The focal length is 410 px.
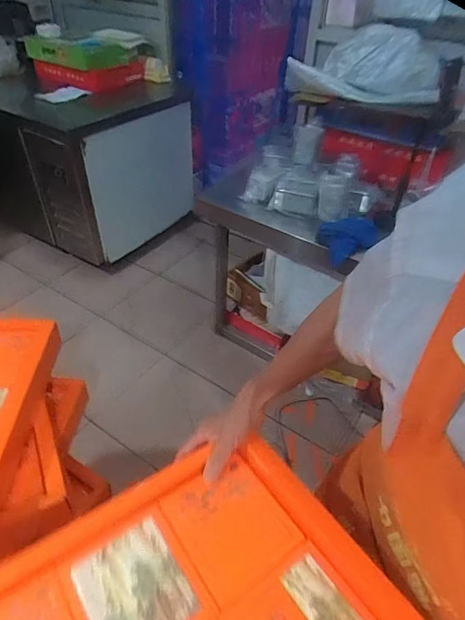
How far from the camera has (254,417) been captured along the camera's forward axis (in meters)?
0.51

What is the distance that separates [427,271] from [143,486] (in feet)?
1.26

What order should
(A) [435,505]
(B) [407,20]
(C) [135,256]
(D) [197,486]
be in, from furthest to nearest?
(C) [135,256] → (B) [407,20] → (D) [197,486] → (A) [435,505]

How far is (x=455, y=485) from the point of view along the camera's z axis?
23.9 centimetres

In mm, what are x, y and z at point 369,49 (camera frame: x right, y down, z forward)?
(450, -855, 1344)

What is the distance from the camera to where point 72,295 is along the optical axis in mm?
2119

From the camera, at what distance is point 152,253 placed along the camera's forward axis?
2.49 m

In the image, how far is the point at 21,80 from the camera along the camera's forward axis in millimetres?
2293

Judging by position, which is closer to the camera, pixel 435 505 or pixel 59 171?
pixel 435 505

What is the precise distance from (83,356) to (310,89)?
1.32 meters

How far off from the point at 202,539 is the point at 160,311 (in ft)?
5.80

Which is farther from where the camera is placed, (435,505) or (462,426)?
(435,505)

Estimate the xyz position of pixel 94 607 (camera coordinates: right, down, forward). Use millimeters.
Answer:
(-129, 277, 381)

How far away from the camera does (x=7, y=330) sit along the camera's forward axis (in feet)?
2.64

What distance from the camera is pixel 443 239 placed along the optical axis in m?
0.22

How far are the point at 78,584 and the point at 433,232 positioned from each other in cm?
43.7

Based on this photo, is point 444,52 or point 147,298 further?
point 147,298

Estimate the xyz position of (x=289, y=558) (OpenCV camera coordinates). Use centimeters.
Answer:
(5.9, 25.8, 42.5)

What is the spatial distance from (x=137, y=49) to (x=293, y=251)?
1.61 meters

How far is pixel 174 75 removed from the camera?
254.5 cm

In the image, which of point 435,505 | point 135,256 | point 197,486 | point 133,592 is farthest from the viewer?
point 135,256

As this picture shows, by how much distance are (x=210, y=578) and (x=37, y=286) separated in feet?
6.77

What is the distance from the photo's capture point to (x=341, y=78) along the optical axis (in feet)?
4.64
